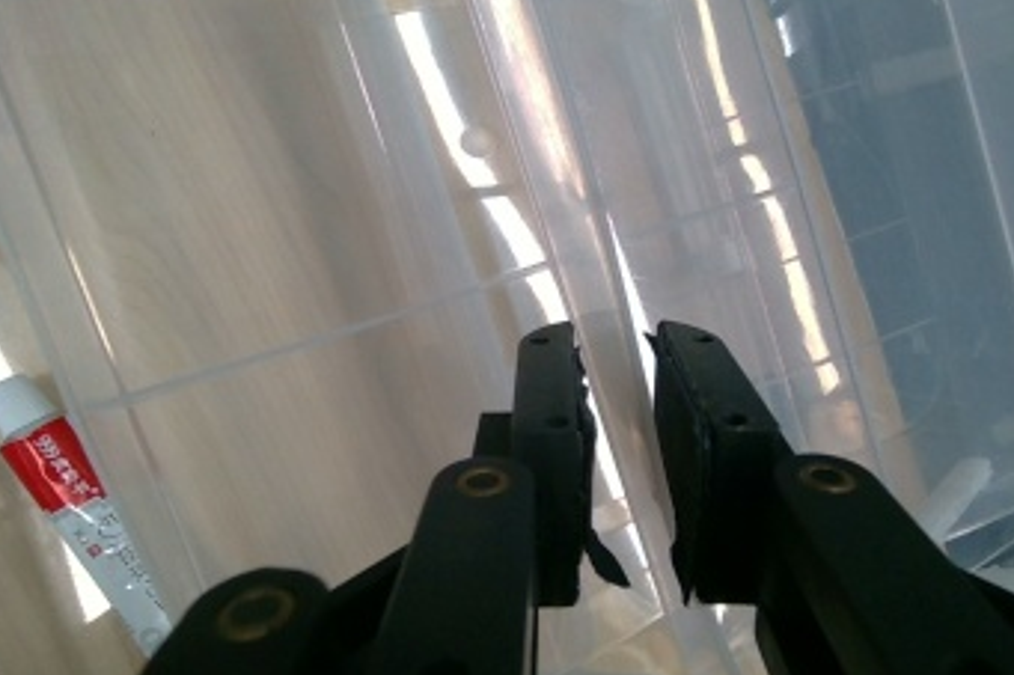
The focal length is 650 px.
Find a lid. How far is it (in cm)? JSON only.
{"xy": [16, 405], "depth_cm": 20.1}
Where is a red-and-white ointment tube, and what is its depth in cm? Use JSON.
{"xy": [43, 453], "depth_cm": 20.1}
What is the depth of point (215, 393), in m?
0.240
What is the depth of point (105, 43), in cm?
23.1
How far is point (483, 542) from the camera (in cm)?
6.2
